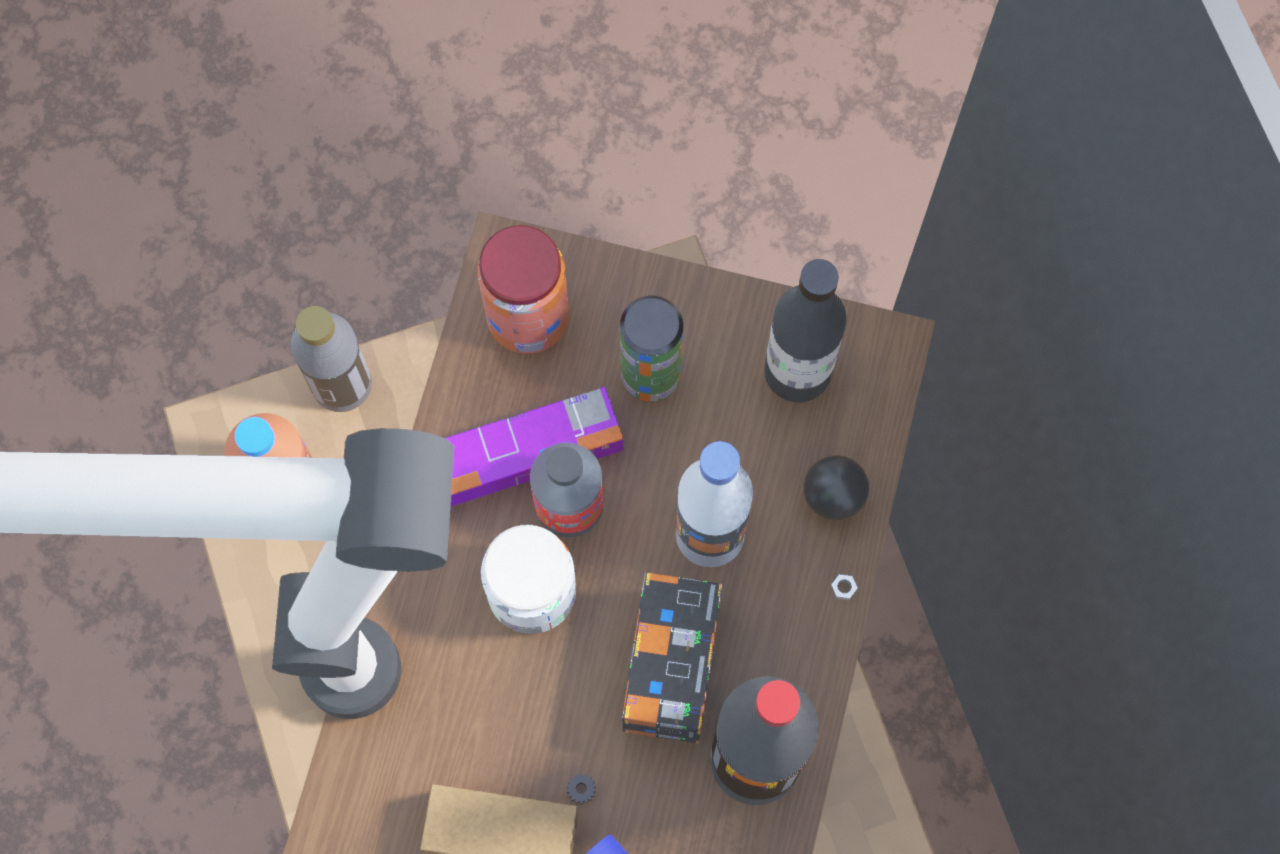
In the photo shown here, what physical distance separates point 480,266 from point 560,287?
0.070 metres

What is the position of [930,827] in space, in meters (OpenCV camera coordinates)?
(0.372, 0.512, 2.597)

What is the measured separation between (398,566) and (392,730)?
0.565 meters

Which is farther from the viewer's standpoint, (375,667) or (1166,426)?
(375,667)

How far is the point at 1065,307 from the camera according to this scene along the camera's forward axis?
1708 millimetres

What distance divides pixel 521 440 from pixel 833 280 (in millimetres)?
328

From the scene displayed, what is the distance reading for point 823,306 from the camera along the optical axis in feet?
5.285

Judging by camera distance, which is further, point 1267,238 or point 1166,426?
point 1166,426

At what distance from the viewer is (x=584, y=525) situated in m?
1.737

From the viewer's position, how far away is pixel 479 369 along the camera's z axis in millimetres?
1808

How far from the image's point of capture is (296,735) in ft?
5.623

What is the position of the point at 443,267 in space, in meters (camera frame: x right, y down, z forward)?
(-0.273, -0.222, 2.821)

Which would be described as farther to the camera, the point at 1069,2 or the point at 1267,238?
the point at 1069,2

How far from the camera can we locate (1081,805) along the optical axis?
2202mm

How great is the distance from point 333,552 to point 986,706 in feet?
4.612

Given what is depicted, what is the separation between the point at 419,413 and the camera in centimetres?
179.6

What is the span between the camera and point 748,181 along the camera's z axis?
2.858m
